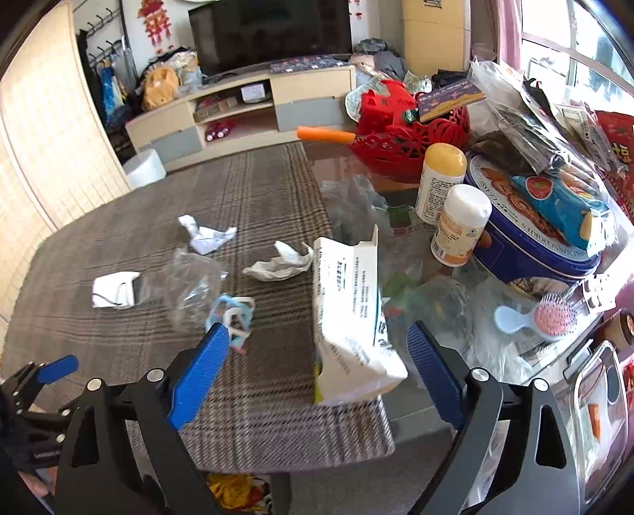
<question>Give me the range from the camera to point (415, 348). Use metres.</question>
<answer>Point (415, 348) sits about 0.100 m away.</answer>
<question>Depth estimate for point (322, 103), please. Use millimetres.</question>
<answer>Estimated at 1239 mm.</answer>
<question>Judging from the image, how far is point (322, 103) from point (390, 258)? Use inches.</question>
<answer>roughly 50.1 in</answer>
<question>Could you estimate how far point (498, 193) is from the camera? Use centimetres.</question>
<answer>Roughly 22.7 cm.</answer>
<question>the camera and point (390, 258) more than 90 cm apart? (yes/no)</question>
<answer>No.</answer>
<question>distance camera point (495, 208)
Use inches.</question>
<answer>Looks like 8.3 in.</answer>
